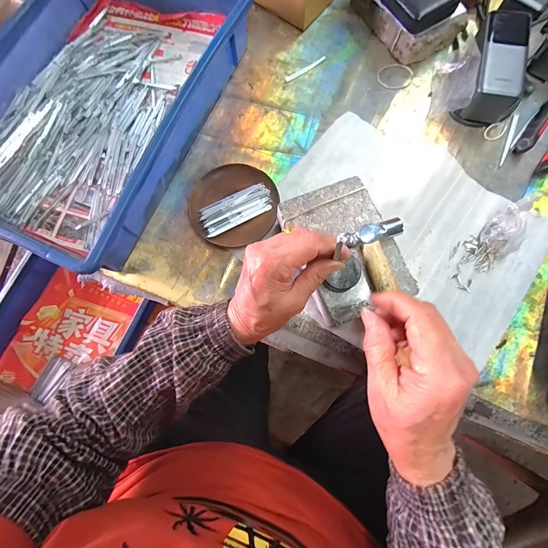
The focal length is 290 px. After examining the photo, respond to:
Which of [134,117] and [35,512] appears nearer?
[35,512]

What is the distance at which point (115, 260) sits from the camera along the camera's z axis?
35.6 cm

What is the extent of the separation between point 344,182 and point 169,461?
0.38 metres

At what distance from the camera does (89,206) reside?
0.39 m

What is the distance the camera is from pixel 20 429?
22.6 centimetres

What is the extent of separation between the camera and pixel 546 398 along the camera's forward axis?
0.33 metres

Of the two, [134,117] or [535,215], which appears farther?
[134,117]

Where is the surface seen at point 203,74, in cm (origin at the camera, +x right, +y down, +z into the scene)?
(-8.9, -25.0, 35.9)

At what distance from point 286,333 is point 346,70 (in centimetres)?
40.0

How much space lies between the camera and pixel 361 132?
405 mm

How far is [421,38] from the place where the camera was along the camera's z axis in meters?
0.39

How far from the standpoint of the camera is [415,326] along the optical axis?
0.18 metres

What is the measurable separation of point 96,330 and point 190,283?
0.40 m

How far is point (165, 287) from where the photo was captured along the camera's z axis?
36.5cm

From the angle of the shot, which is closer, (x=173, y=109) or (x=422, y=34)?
(x=173, y=109)

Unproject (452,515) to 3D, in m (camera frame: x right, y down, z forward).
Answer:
(0.119, 0.161, 0.191)

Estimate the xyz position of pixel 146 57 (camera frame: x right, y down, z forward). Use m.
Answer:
(-0.193, -0.328, 0.432)

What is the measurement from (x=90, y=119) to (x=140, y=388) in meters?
0.38

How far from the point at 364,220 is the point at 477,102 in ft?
0.81

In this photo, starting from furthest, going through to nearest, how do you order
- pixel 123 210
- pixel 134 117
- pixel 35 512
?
pixel 134 117 > pixel 123 210 > pixel 35 512

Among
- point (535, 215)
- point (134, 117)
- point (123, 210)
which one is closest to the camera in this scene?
point (123, 210)

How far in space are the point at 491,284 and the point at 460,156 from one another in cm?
18.1

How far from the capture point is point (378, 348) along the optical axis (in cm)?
20.2
